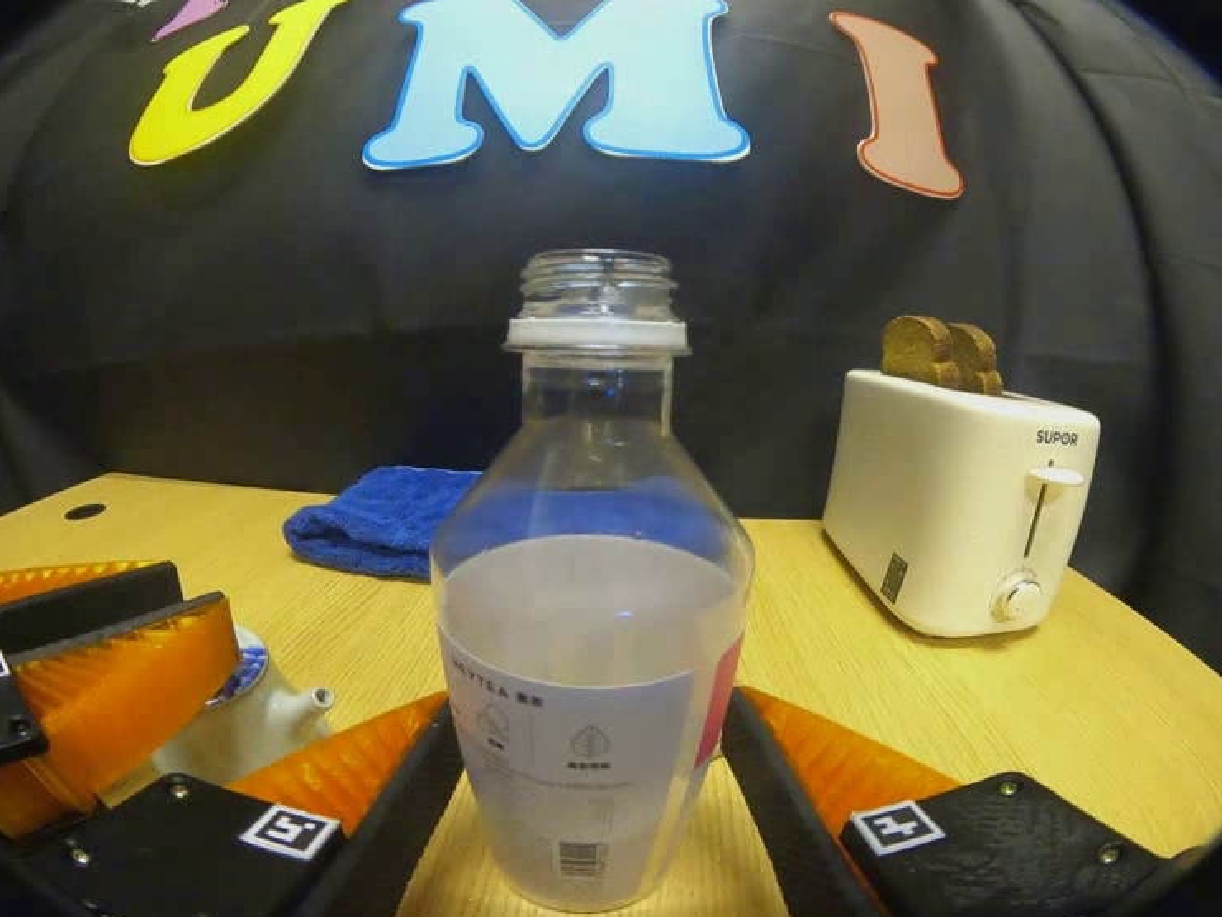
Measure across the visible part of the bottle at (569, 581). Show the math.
True size ~ 5.9 cm
Opposite edges: (436, 596), (752, 561)
Size in pixels = sqrt((752 - 436)**2 + (596 - 561)**2) = 318 px
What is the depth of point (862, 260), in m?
0.393
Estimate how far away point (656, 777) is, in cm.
9.0
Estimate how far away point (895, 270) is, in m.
0.394
